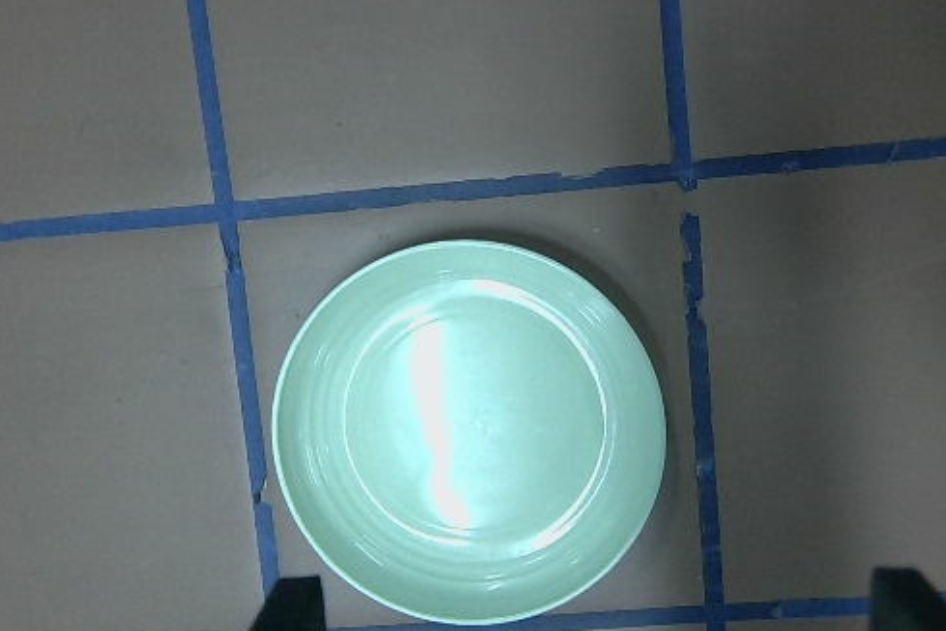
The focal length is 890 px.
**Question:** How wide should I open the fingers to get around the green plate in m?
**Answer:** 0.209 metres

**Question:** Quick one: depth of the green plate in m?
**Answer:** 0.484 metres

